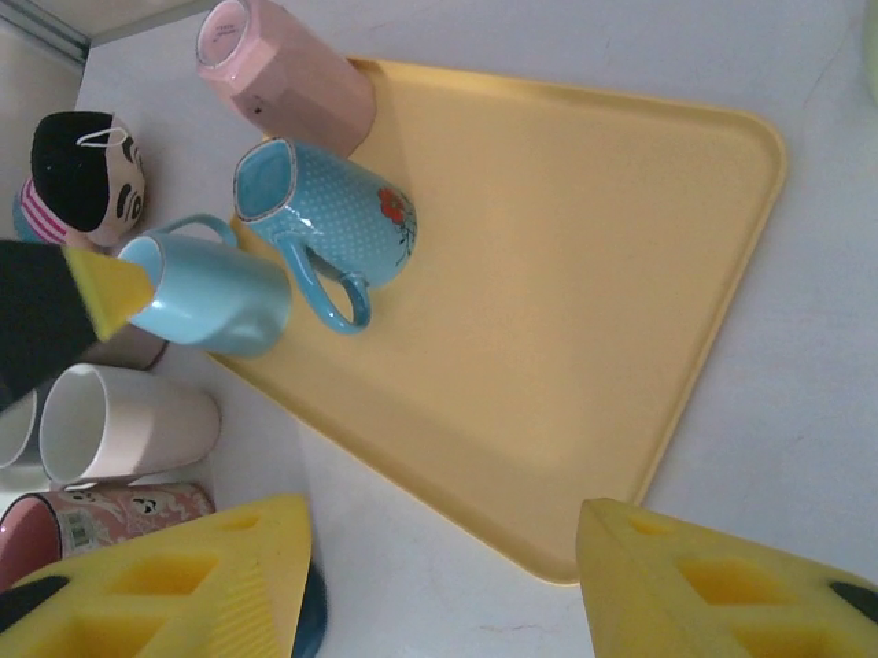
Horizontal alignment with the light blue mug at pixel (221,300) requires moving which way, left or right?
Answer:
Left.
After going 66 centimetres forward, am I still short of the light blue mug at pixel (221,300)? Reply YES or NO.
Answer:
NO
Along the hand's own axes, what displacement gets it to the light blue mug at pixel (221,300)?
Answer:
15.1 centimetres left, 7.6 centimetres down, 26.8 centimetres forward.
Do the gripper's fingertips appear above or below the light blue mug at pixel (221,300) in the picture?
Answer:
Below.
